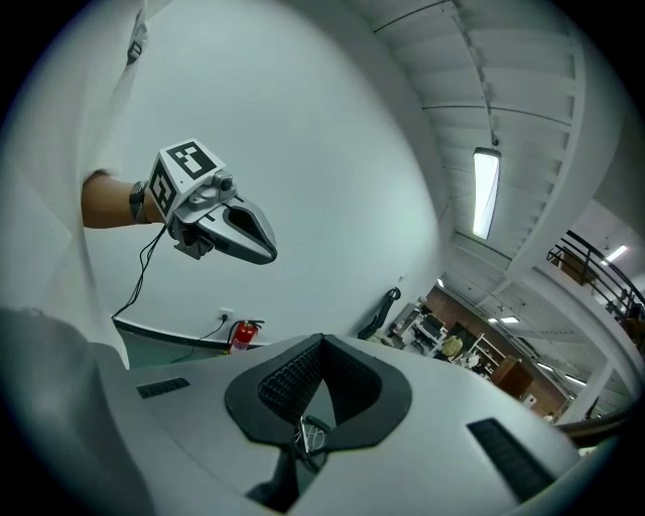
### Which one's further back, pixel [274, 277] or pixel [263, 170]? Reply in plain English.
Pixel [274, 277] lies farther out.

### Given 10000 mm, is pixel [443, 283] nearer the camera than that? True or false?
true

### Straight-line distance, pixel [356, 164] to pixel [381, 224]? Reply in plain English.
Looks like 533 mm.

